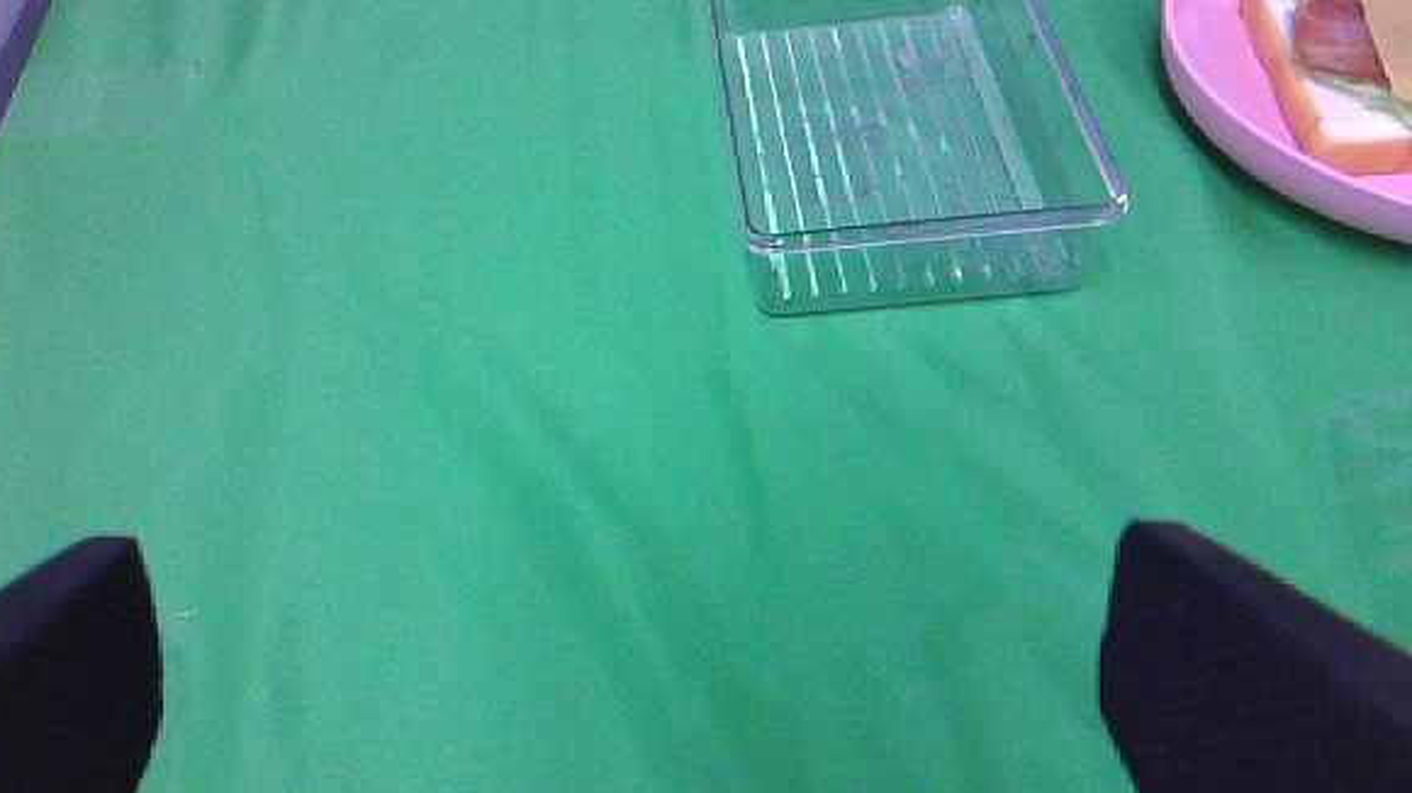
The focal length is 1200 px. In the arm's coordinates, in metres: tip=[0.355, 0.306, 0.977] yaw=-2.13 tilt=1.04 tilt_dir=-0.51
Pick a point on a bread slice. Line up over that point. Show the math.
Bread slice: pixel (1345, 132)
Spot straight below the gripper: below the image
Gap right in the image ≈ 0.262 m
Gap up in the image ≈ 0.285 m
Image right, in the arm's axes = (cos(yaw), sin(yaw)) = (cos(-2.13), sin(-2.13)) = (-0.531, -0.848)
Image up, in the arm's axes = (-sin(yaw), cos(yaw)) = (0.848, -0.531)
Move = gap right × image right + gap up × image up = 0.262 × (-0.531, -0.848) + 0.285 × (0.848, -0.531) = (0.103, -0.374) m
Target = tip + move = (0.355, 0.306) + (0.103, -0.374) = (0.458, -0.068) m
Length of the move = √(0.103² + (-0.374)²) = 0.388 m
Lined up before the move (within 0.02 m)? 0.388 ≥ 0.02, so no
